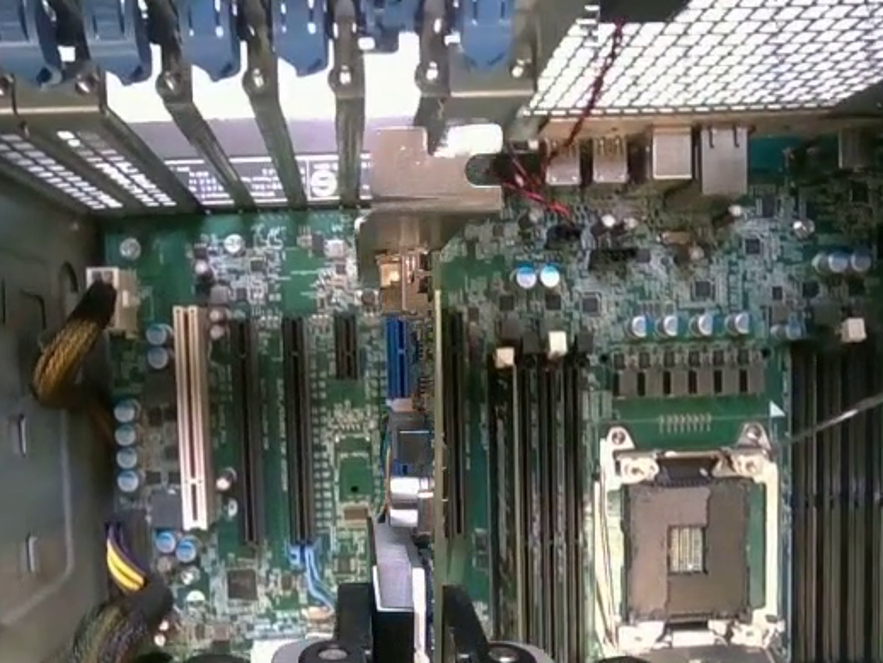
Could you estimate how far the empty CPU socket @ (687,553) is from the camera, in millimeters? 273 millimeters
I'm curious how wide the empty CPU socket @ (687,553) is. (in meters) 0.049 meters
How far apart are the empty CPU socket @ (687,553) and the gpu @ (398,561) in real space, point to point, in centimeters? 18.6 centimeters
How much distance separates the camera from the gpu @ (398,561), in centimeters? 14.1 centimeters
